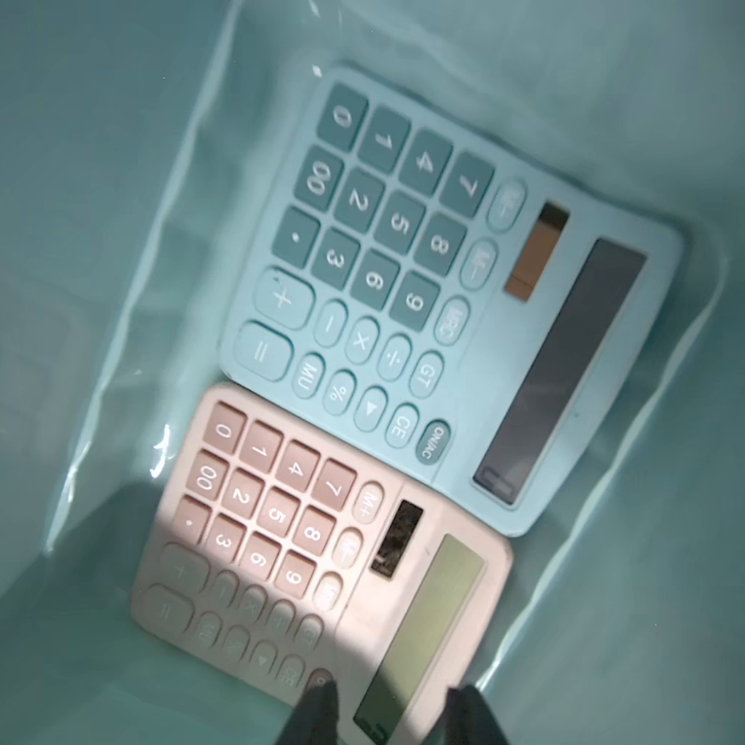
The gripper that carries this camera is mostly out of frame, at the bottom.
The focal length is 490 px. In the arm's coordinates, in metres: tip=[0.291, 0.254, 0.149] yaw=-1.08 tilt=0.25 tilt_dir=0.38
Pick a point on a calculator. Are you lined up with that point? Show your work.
Calculator: at (450, 294)
Going straight down, the gripper lands at: (393, 499)
Gap right in the image ≈ 0.022 m
Gap up in the image ≈ 0.077 m
Image right, in the arm's axes = (cos(yaw), sin(yaw)) = (cos(-1.08), sin(-1.08)) = (0.471, -0.882)
Image up, in the arm's axes = (-sin(yaw), cos(yaw)) = (0.882, 0.471)
Move = gap right * image right + gap up * image up = 0.022 * (0.471, -0.882) + 0.077 * (0.882, 0.471) = (0.078, 0.017) m
Goal = tip + move = (0.291, 0.254) + (0.078, 0.017) = (0.369, 0.271) m
Length of the move = sqrt(0.078^2 + 0.017^2) = 0.080 m
Lined up (within 0.02 m)? 0.080 >= 0.02, so no
